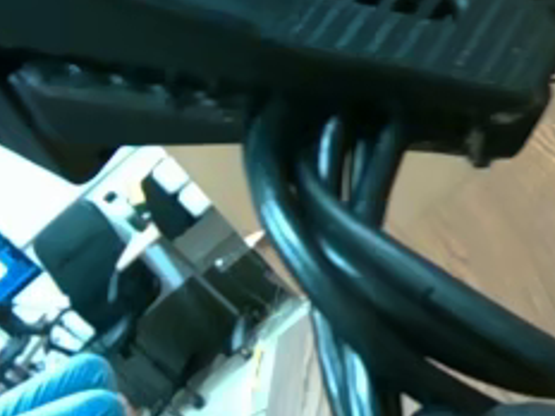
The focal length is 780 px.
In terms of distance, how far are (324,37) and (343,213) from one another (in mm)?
23

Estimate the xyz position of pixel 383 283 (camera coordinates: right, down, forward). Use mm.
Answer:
(13, 9, 95)

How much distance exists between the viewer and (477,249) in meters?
0.73

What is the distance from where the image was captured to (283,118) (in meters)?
0.11

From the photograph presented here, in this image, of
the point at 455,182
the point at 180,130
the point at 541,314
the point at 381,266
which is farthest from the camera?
the point at 455,182

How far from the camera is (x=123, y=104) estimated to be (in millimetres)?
122

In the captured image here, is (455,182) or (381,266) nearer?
(381,266)

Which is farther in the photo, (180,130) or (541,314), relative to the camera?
(541,314)

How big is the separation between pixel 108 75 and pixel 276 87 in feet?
0.09

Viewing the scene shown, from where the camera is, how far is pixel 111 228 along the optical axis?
12.517 ft

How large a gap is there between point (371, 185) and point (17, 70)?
0.185 feet

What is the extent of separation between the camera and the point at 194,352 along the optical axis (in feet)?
12.11

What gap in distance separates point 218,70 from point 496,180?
2.543 ft

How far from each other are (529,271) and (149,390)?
3.20 metres

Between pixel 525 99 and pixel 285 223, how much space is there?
0.04 meters

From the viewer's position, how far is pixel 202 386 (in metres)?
3.62

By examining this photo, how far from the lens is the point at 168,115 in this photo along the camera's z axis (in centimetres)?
12.1

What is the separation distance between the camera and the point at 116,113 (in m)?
0.12

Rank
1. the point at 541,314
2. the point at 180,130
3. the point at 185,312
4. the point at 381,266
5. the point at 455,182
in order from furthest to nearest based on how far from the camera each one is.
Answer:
the point at 185,312 → the point at 455,182 → the point at 541,314 → the point at 180,130 → the point at 381,266

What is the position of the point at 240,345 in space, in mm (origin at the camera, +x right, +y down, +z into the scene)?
(-151, 630, 3642)

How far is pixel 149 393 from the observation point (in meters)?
3.63

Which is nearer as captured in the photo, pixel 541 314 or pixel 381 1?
pixel 381 1

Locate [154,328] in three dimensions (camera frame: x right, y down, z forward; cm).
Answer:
(-52.8, 54.8, 367.3)
